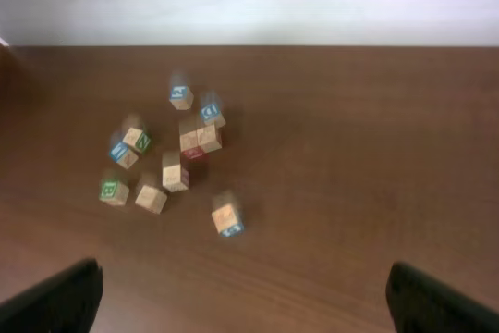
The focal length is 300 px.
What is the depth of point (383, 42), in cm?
49.2
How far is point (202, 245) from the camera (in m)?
0.42
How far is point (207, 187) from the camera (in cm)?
45.9
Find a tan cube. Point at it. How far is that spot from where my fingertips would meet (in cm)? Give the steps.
Where the fingertips would meet: pixel (242, 275), depth ≈ 9.5 cm
Tan cube: pixel (207, 133), depth ≈ 46.8 cm
Forward = object depth - fingertip depth = 46.8 - 9.5 = 37.3 cm
Right of the fingertips ≈ -5.5 cm
Down from the fingertips ≈ -8.4 cm
Straight-line distance = sqrt(forward^2 + right^2 + down^2) = sqrt(37.3^2 + (-5.5)^2 + (-8.4)^2) = 38.6 cm
